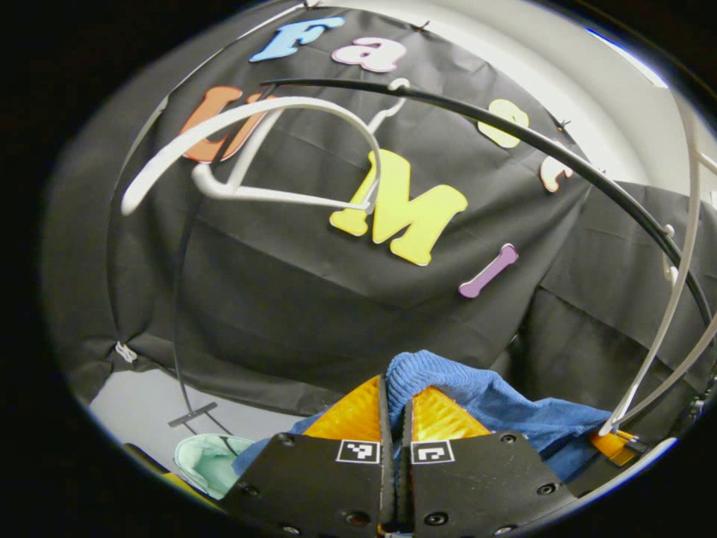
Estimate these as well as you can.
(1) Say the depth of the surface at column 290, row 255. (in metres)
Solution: Roughly 0.659 metres.
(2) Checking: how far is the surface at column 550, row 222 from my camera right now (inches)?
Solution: Looks like 27.5 inches.
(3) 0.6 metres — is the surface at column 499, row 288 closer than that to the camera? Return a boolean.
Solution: false
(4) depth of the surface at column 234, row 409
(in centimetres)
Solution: It's roughly 86.2 centimetres from the lens.
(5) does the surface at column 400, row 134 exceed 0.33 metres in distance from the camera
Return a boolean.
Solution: true
